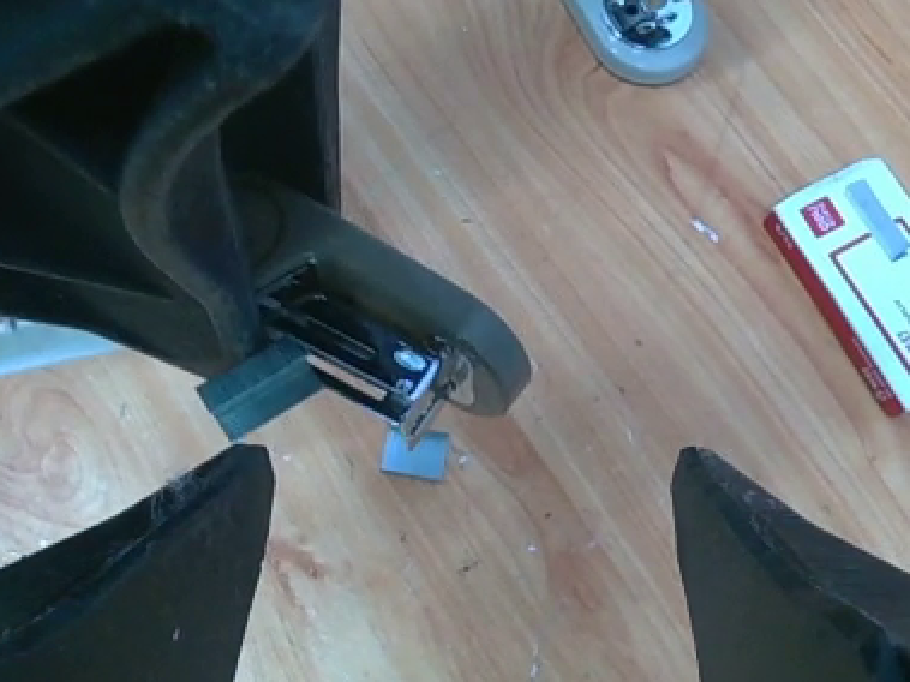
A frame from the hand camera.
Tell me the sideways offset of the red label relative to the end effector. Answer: 96 millimetres right.
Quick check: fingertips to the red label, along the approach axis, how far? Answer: ~120 millimetres.
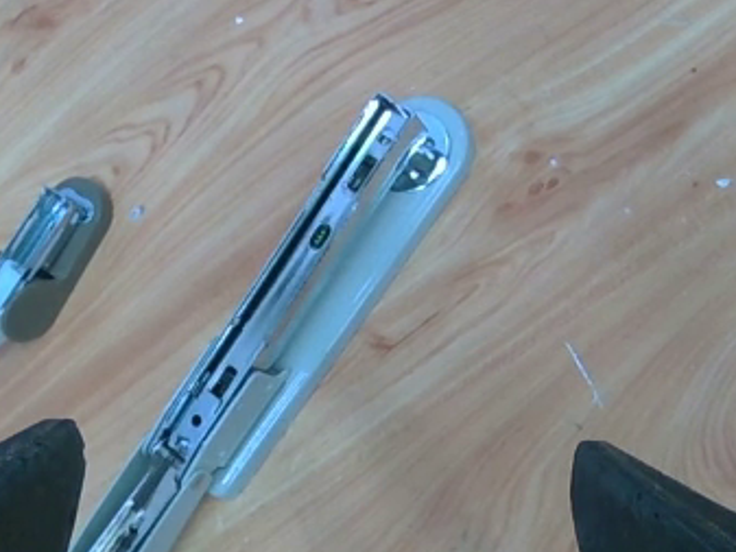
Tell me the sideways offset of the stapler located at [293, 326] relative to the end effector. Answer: 12 millimetres left.
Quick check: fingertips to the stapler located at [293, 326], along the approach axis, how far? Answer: ~104 millimetres.
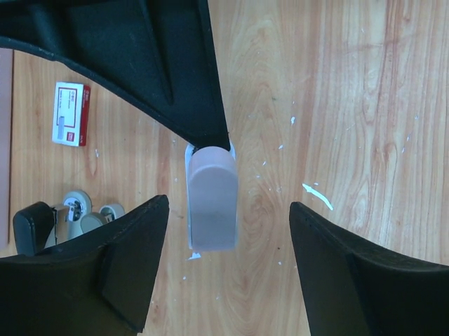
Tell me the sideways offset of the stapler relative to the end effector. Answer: 6 millimetres left.
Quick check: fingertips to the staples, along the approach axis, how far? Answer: ~157 millimetres.
